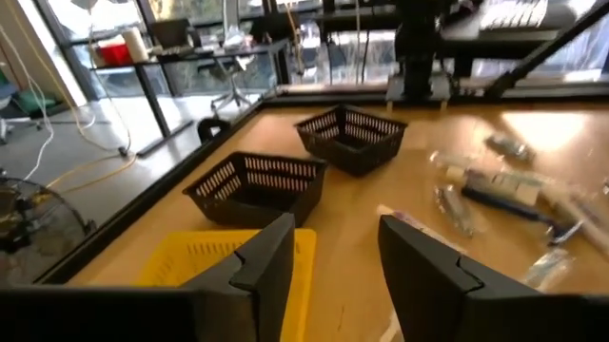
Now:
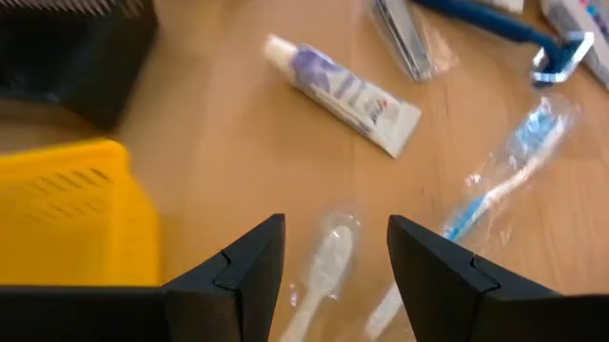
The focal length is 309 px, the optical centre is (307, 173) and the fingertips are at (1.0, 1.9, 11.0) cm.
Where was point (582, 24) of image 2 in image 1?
[574, 214]
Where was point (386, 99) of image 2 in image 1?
[444, 241]
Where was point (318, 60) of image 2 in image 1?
[405, 217]
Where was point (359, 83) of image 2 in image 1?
[428, 230]
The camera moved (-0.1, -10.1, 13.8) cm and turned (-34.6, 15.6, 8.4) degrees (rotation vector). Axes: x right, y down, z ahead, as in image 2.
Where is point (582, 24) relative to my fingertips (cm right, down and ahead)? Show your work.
In image 1: (574, 214)
Lens distortion: small
Without the rotation = (574, 214) rotated by (34.6, -15.6, -8.4) degrees = (466, -9)
Disparity in x = 466 - 582 = -116 px
Pixels from centre = 466 - 307 = 159 px
Depth = (focal length · move right - pixels from centre · move ahead) / disparity = (309 · (-0.1) - 159 · 13.8) / (-116) = (-30.9 - 2194.2) / (-116) = -2225.1 / (-116) = 19.2 cm
Right of the camera ≈ 17.3 cm
Down from the camera ≈ -9.4 cm
Offset = (right, down, depth) - fingertips = (17.3, -9.4, 19.2) - (1.0, 1.9, 11.0) = (16.3, -11.3, 8.2) cm
Would the fingertips close on that exact spot? no
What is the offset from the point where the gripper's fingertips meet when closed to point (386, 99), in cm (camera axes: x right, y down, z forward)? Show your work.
In image 1: (444, 241)
Lens distortion: small
Without the rotation = (444, 241) rotated by (34.6, -15.6, -8.4) degrees = (350, 34)
Disparity in y = 34 - 99 = -65 px
Pixels from centre = 34 - 173 = -139 px
Depth = (focal length · move down - pixels from centre · move ahead) / disparity = (309 · (-10.1) - (-139) · 13.8) / (-65) = (-3120.9 - (-1918.2)) / (-65) = -1202.7 / (-65) = 18.5 cm
Right of the camera = (x - centre x) · depth / focal length = (386 - 307) · 18.5 / 309 = 4.7 cm
Down from the camera = (y - centre y) · depth / focal length = (99 - 173) · 18.5 / 309 = -4.4 cm
Offset = (right, down, depth) - fingertips = (4.7, -4.4, 18.5) - (1.0, 1.9, 11.0) = (3.7, -6.3, 7.5) cm
Would the fingertips close on that exact spot? no
